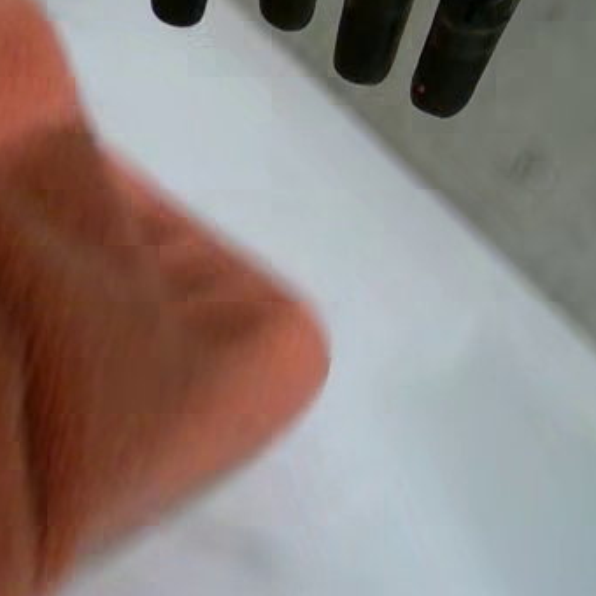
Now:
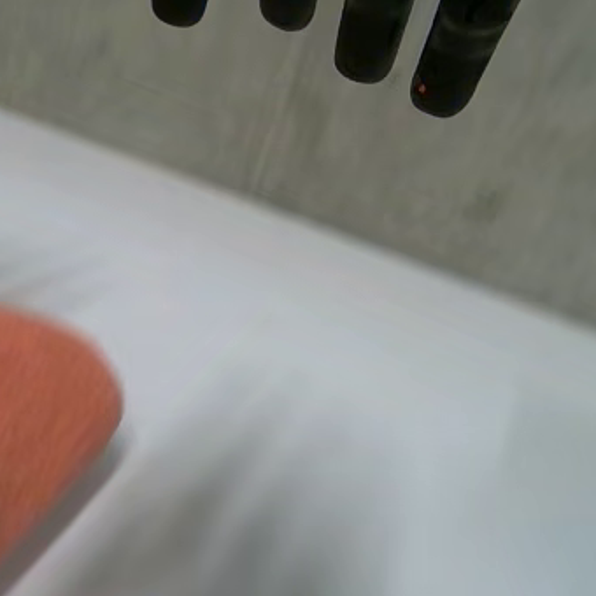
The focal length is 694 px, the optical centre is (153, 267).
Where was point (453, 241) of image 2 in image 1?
[477, 184]
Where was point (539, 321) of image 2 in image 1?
[519, 288]
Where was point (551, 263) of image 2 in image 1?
[556, 241]
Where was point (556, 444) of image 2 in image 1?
[501, 387]
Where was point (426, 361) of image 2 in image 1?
[416, 275]
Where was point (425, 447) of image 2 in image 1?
[392, 341]
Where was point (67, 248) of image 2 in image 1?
[123, 29]
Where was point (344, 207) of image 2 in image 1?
[390, 112]
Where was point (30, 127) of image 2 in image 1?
out of view
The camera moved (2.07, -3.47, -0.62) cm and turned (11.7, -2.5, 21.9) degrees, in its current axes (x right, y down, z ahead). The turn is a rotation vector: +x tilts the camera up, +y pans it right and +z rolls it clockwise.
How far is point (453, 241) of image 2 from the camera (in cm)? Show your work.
In image 1: (477, 184)
Lens distortion: small
Without the rotation = (477, 184) rotated by (-11.7, 2.5, -21.9) degrees = (479, 202)
Shift in y = 202 − 241 = -39 px
Pixels from centre = 202 − 267 = -65 px
Depth = (focal length × move down − pixels from centre × move ahead) / shift = (694 × (-3.47) − (-65) × (-0.62)) / (-39) = (-2408.18 − 40.3) / (-39) = -2448.48 / (-39) = 62.8 cm
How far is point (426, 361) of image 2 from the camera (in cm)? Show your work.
In image 1: (416, 275)
Lens distortion: small
Without the rotation = (416, 275) rotated by (-11.7, 2.5, -21.9) degrees = (464, 308)
Shift in y = 308 − 361 = -53 px
Pixels from centre = 308 − 267 = 41 px
Depth = (focal length × move down − pixels from centre × move ahead) / shift = (694 × (-3.47) − 41 × (-0.62)) / (-53) = (-2408.18 − (-25.42)) / (-53) = -2382.76 / (-53) = 45.0 cm
